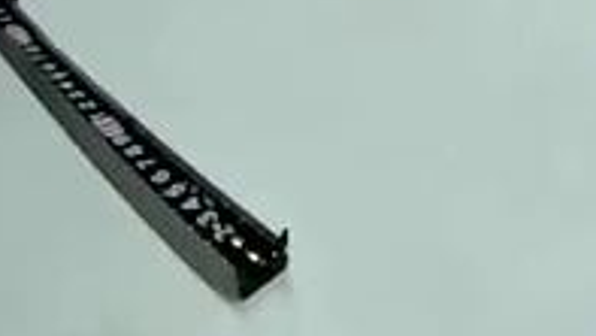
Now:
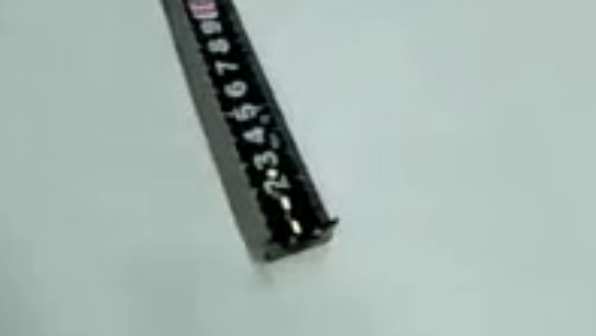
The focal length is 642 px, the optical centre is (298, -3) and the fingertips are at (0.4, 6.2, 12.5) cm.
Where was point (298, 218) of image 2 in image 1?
[255, 249]
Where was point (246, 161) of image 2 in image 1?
[191, 224]
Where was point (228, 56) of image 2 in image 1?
[144, 155]
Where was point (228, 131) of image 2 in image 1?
[166, 207]
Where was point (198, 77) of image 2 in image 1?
[123, 177]
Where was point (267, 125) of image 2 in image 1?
[199, 193]
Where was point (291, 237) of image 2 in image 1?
[256, 268]
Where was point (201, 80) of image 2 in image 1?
[127, 178]
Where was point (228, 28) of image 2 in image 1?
[137, 136]
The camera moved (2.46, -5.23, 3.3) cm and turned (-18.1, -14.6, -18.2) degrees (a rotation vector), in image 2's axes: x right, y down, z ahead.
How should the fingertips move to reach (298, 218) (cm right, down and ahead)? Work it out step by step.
Same point in image 1: (255, 249)
Lens distortion: noticeable, but triangulation still works here
Without the rotation = (255, 249) rotated by (18.1, 14.6, 18.2) degrees = (375, 38)
Parallax in y = 38 - 218 = -180 px
Pixels from centre = 38 - (-3) = 41 px
Depth = (focal length * move down - pixels from centre * move ahead) / parallax = (642 * (-5.23) - 41 * 3.3) / (-180) = (-3357.66 - 135.3) / (-180) = -3492.96 / (-180) = 19.4 cm
Right of the camera ~ 0.0 cm
Down from the camera ~ 7.0 cm
From the fingertips = (right, down, depth) - fingertips = (0.0, 7.0, 19.4) - (0.4, 6.2, 12.5) = (-0.4, 0.8, 6.9) cm
Would the fingertips close on that exact spot? no
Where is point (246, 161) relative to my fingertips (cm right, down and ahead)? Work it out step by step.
Same point in image 1: (191, 224)
Lens distortion: noticeable, but triangulation still works here
Without the rotation = (191, 224) rotated by (18.1, 14.6, 18.2) degrees = (326, -3)
Parallax in y = -3 - 161 = -164 px
Pixels from centre = -3 - (-3) = 0 px
Depth = (focal length * move down - pixels from centre * move ahead) / parallax = (642 * (-5.23) - 0 * 3.3) / (-164) = (-3357.66 - 0) / (-164) = -3357.66 / (-164) = 20.5 cm
Right of the camera ~ -1.7 cm
Down from the camera ~ 5.4 cm
From the fingertips = (right, down, depth) - fingertips = (-1.7, 5.4, 20.5) - (0.4, 6.2, 12.5) = (-2.1, -0.8, 8.0) cm
Would the fingertips close on that exact spot? no
